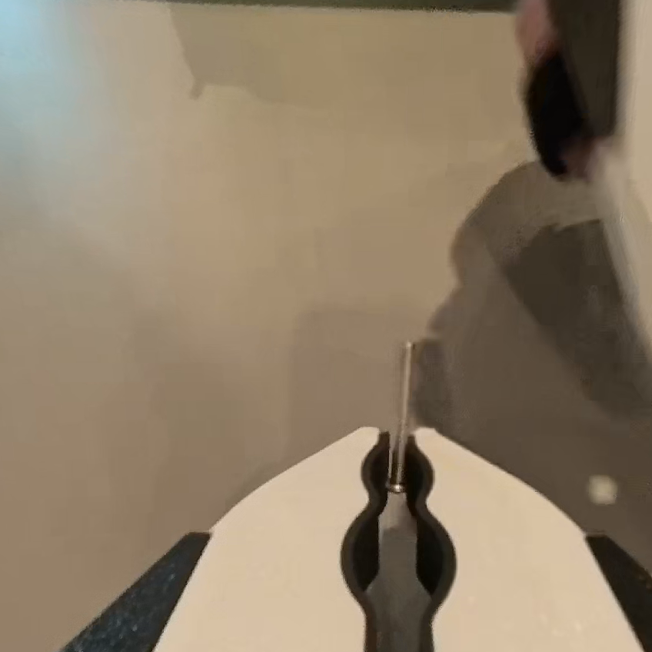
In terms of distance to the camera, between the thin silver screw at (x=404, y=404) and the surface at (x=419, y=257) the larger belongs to the surface at (x=419, y=257).
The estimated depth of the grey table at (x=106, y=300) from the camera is 0.239 m.
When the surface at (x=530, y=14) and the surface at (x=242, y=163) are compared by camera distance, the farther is the surface at (x=242, y=163).
